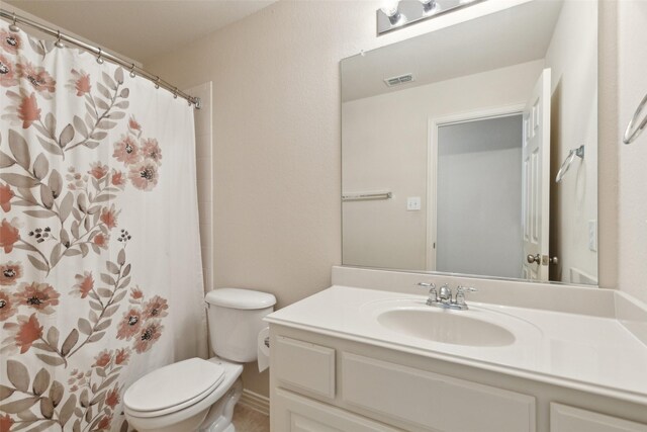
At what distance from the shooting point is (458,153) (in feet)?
4.01

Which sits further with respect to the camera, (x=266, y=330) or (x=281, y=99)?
(x=281, y=99)

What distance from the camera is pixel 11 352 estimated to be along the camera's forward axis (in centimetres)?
109

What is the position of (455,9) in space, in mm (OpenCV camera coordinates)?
(548, -857, 1204)

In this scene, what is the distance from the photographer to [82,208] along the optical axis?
1.29 metres

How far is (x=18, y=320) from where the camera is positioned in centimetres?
110

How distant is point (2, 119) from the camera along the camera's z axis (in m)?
1.09

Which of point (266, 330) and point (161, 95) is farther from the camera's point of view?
point (161, 95)

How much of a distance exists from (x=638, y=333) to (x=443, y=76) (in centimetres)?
107

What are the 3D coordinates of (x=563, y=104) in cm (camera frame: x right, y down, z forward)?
(87, -40, 105)

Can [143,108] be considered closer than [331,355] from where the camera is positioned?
No

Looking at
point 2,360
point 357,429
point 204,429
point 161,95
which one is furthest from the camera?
point 161,95

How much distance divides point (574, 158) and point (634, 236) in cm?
32

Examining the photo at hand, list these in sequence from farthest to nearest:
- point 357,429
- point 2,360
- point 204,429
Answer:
point 204,429, point 2,360, point 357,429

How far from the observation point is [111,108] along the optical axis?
141cm

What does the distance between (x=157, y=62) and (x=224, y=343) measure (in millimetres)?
2089

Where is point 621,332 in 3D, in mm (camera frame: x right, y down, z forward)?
(858, 335, 835)

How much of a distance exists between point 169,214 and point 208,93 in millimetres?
841

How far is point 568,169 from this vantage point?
1.04 m

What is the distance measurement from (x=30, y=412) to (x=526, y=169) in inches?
84.0

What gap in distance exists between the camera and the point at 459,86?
1204 millimetres

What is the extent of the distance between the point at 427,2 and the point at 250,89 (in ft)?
3.36

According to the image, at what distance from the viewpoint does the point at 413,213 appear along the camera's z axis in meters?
1.31
